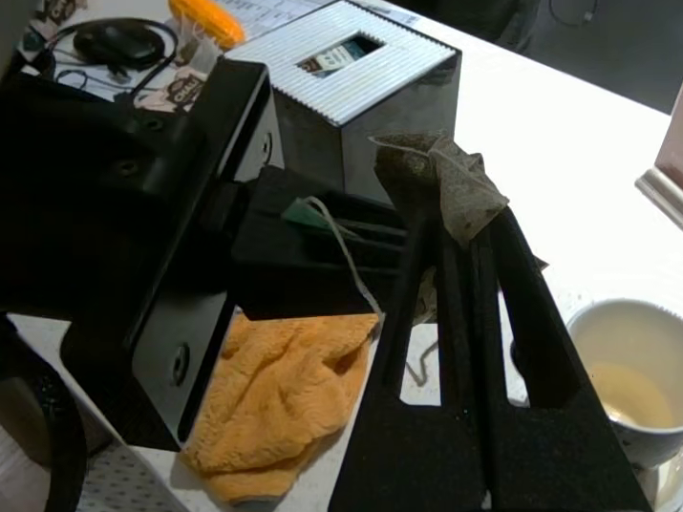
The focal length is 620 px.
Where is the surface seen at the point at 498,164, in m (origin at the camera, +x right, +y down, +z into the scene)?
(0.154, -0.090, 0.591)

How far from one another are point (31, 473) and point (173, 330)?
58.33 inches

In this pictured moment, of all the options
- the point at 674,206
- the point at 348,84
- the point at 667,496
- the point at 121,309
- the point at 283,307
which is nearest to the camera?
the point at 121,309

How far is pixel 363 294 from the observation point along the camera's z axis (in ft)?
0.59

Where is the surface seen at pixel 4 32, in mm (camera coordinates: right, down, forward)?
(-66, -44, 126)

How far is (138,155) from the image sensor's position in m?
0.17

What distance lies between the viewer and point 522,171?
58.2cm

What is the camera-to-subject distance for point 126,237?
16.8 centimetres

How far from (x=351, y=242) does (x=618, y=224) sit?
16.75 inches

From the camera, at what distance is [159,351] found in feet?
0.53

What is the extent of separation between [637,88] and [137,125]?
5.529 feet

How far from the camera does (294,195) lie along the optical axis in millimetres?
192

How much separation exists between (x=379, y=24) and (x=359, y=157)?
134 millimetres

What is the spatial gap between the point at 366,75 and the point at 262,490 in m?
0.29

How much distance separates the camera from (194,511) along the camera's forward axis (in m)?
0.40

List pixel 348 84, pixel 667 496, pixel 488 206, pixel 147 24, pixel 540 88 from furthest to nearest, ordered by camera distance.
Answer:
pixel 147 24
pixel 540 88
pixel 348 84
pixel 667 496
pixel 488 206

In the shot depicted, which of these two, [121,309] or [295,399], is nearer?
[121,309]

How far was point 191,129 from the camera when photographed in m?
0.18

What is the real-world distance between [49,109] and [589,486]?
0.16 meters

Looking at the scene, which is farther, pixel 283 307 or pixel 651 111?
pixel 651 111

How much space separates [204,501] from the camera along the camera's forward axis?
0.40m

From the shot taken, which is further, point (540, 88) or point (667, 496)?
point (540, 88)

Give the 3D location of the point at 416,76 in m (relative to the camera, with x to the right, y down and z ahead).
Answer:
(0.055, -0.132, 0.444)
